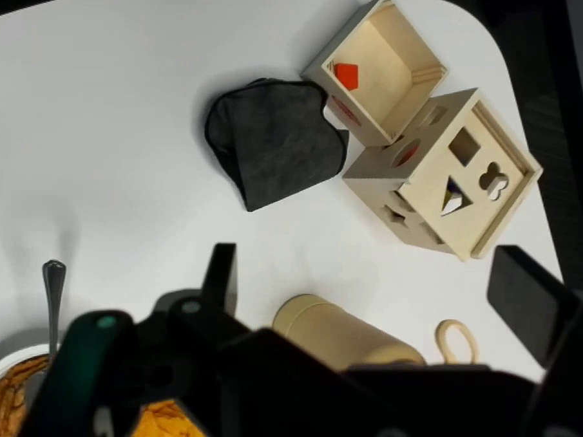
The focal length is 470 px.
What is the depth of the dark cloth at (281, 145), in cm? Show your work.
Actual size ≈ 13.7 cm
Edge pixels: (252, 82), (302, 190)
Size in the image = sqrt((302 - 252)^2 + (190 - 82)^2) = 119 px
Distance = focal length * actual size / size in the image = 470 * 13.7 / 119 = 54.1 cm
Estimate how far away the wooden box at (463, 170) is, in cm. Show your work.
Actual size ≈ 18.2 cm
Edge pixels: (391, 229), (509, 133)
Size in the image = sqrt((509 - 391)^2 + (229 - 133)^2) = 152 px
Distance = focal length * actual size / size in the image = 470 * 18.2 / 152 = 56.3 cm
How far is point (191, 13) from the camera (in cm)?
53.6
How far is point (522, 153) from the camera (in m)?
0.548
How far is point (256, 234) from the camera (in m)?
0.582
